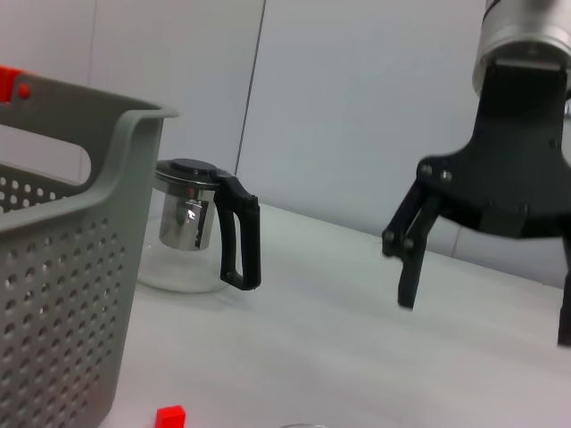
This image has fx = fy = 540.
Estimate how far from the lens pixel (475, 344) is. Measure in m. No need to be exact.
It's roughly 0.56 m from the lens.
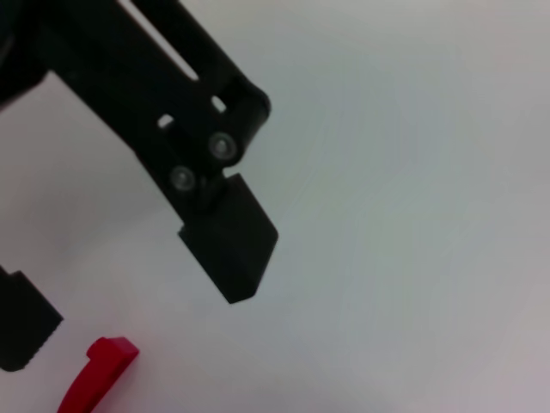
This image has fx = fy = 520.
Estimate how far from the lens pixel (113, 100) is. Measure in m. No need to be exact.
It's roughly 0.09 m from the lens.
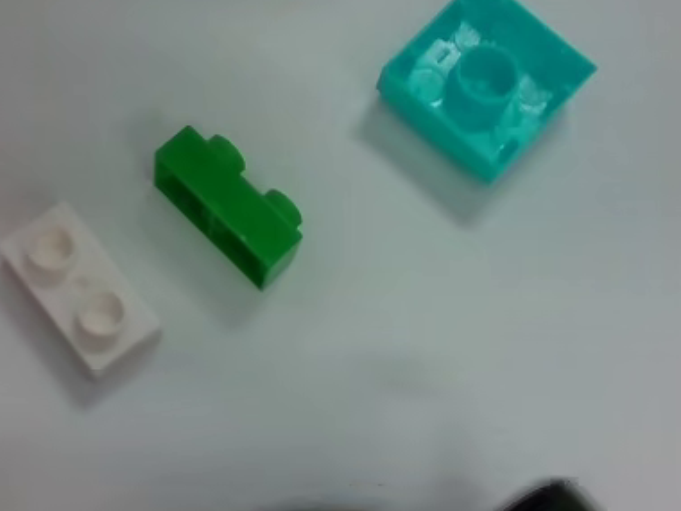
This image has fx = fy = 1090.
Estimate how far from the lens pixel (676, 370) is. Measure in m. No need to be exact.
It's roughly 0.23 m from the lens.
